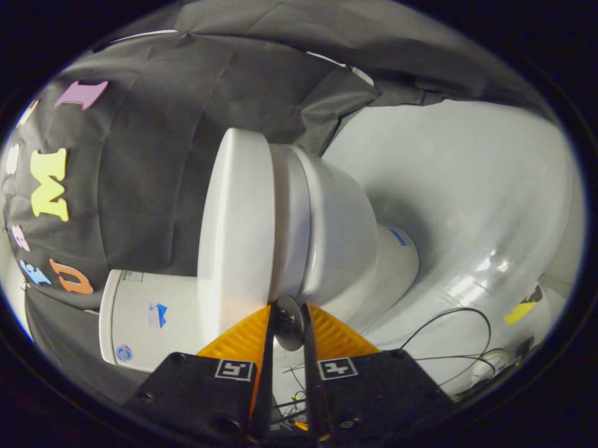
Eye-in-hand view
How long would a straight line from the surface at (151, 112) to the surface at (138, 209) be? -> 51.0 cm
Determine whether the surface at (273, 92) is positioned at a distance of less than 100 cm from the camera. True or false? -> True
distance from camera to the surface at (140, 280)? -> 41.7 cm
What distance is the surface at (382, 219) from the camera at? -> 55.6 cm
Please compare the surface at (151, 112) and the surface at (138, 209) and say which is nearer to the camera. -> The surface at (151, 112)
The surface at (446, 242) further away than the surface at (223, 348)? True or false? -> True
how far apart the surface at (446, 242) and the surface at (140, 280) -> 81.6 cm
